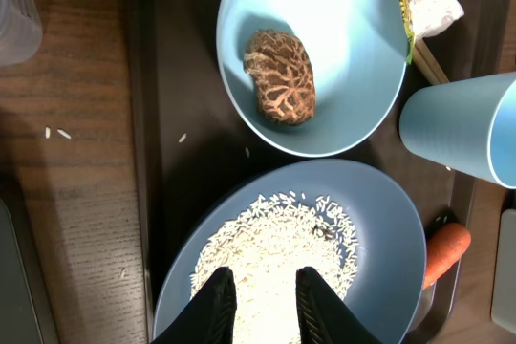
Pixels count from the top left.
If the image is cropped to the columns between its right edge and the light-blue cup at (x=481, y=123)'s center, is the rice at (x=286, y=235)'s center inside the crop?
=> no
If the robot grabbed at the view's centre and missed the light-blue cup, on which side of the light-blue cup did that attempt land, left or right?
=> left
